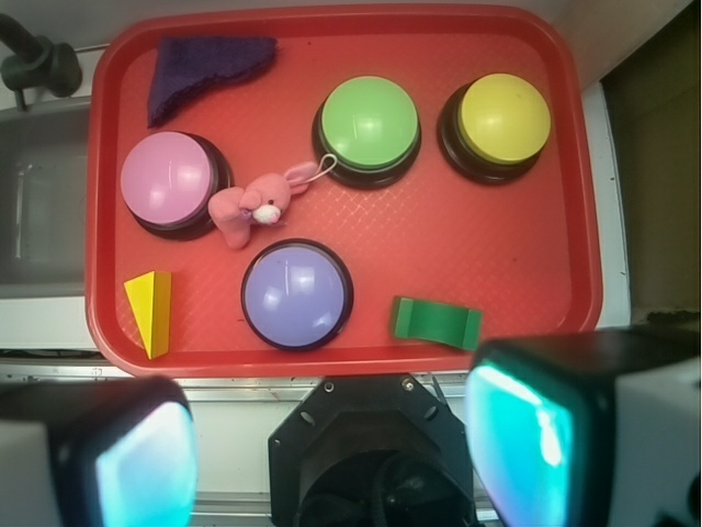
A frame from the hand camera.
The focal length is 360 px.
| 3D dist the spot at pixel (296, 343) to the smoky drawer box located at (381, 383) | no smoky drawer box visible |
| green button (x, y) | (370, 124) |
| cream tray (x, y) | not in frame |
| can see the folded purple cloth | true |
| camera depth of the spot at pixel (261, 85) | 11.9 in |
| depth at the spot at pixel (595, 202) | 11.2 in |
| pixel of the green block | (437, 323) |
